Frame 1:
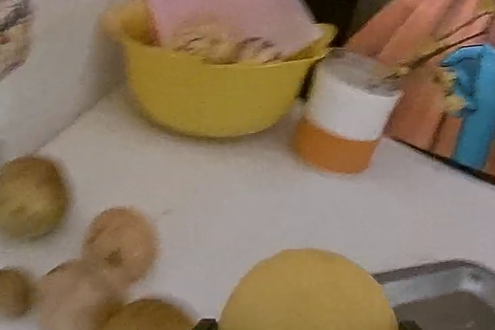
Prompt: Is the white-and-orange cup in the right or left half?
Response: right

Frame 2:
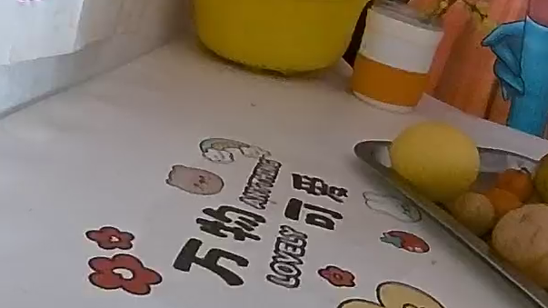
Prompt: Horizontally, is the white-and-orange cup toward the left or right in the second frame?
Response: right

